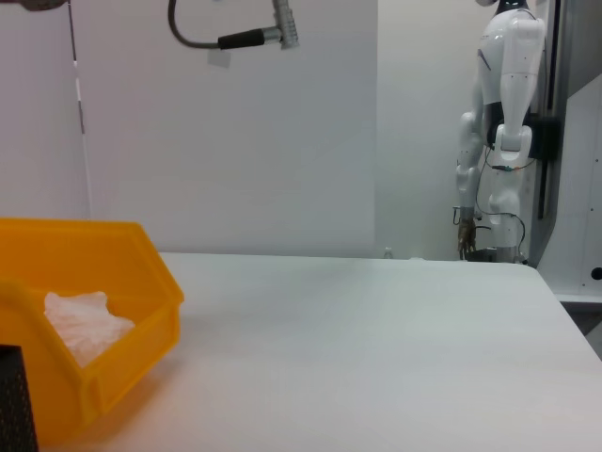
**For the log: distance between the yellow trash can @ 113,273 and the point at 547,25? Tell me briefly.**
~1.779 m

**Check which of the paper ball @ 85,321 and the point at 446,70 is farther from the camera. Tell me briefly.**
The point at 446,70 is further.

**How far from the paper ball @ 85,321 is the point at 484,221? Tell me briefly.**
approx 2.151 m

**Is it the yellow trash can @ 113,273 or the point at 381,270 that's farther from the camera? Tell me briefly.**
That's the point at 381,270.

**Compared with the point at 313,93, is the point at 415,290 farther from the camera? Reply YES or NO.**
NO.

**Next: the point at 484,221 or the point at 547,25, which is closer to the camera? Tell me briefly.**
The point at 547,25, I think.

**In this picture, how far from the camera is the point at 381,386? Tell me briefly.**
The camera is 0.444 m from the point at 381,386.

